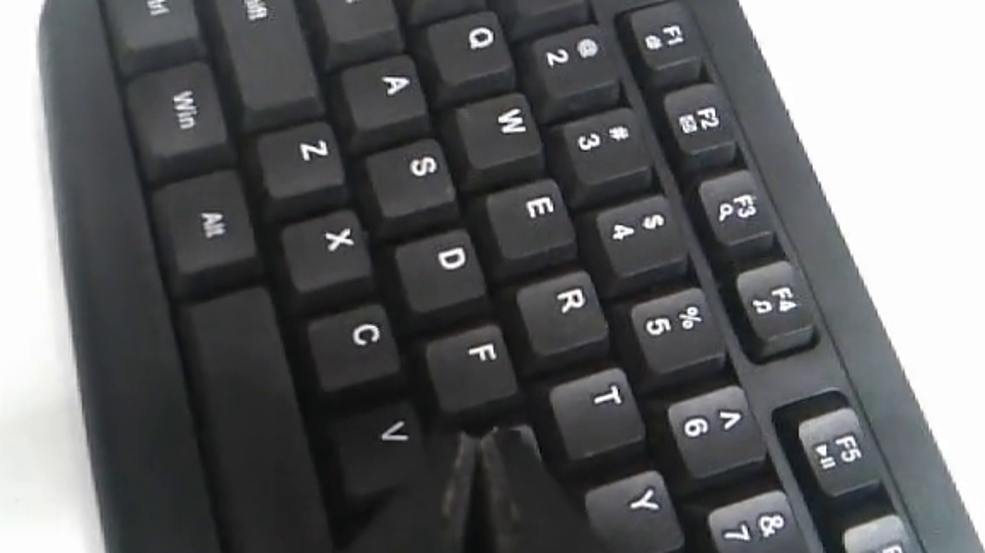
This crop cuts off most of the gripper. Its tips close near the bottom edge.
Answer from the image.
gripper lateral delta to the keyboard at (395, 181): Left: 1.4 centimetres
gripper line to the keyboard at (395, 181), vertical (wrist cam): Up: 3.9 centimetres
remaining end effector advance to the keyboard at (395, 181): 5.8 centimetres
